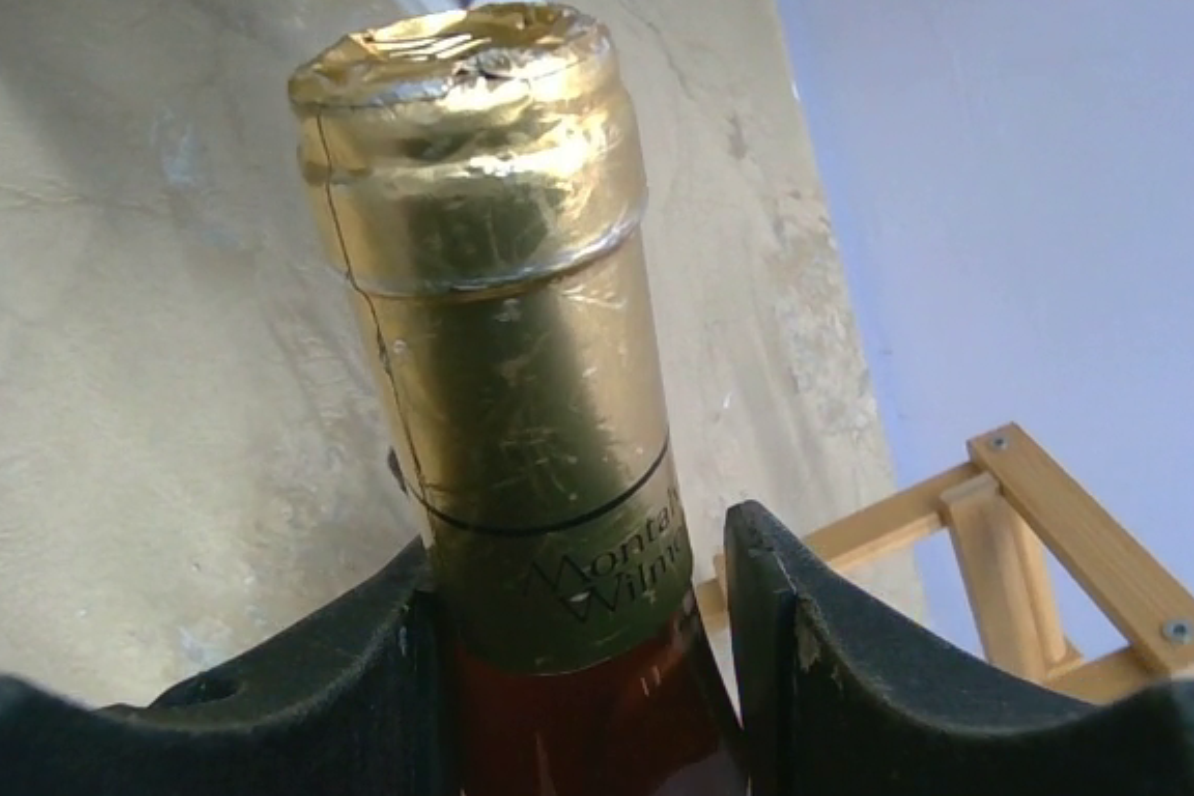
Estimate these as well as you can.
To fit around the gold foil cap located at column 461, row 106, the fingers should spread 30 millimeters.
Seen from the camera, the gold foil cap located at column 461, row 106 lies at a depth of 76 millimeters.
